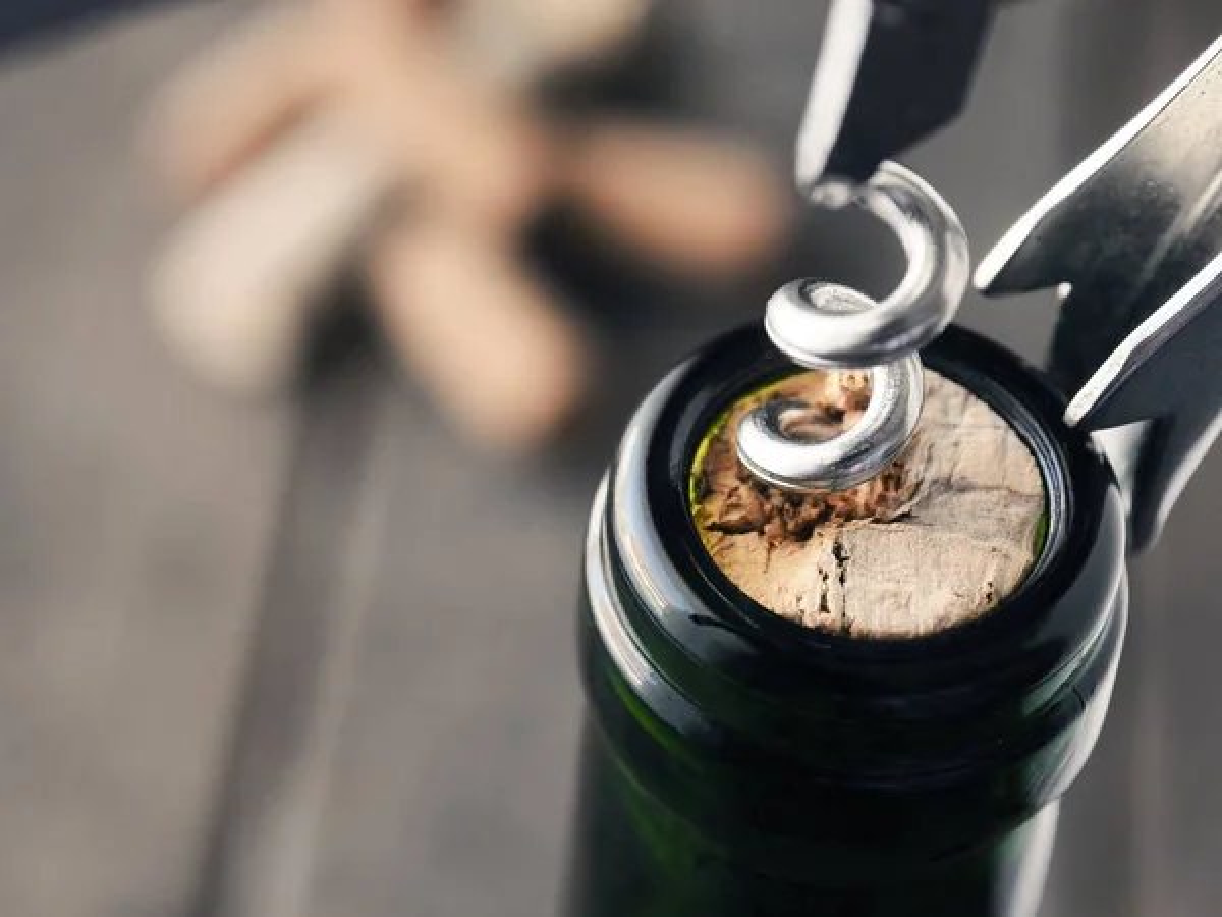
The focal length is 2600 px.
Query: Not the length, the width: how wide is the bottle neck @ (827, 693)?
A: 63 mm B: 138 mm C: 29 mm
Result: C
Query: Before I do anything, I need to know how wide the cork @ (876, 524) is.
A: 37 mm B: 19 mm
Result: B
Query: Do you know how wide the metal spiral worm @ (864, 337) is? (in mm)
Result: 9 mm
Query: Give me the depth of the metal spiral worm @ (864, 337).
A: 297 mm B: 136 mm
Result: B
